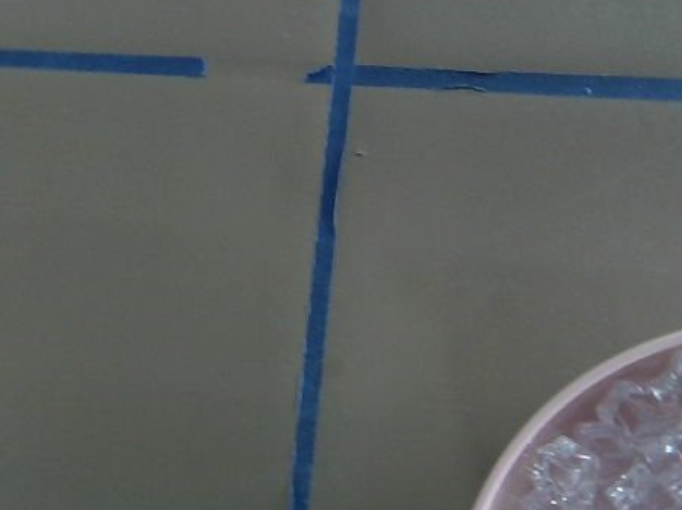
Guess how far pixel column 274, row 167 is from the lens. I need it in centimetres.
Somewhere near 34.5 cm.
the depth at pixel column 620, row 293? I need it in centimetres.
30.6 cm or so.
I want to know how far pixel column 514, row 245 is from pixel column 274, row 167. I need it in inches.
approx 4.8 in
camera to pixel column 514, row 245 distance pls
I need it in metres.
Looks like 0.317 m.
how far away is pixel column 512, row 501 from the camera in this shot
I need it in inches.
The depth is 10.7 in.
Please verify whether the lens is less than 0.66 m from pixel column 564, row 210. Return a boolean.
true
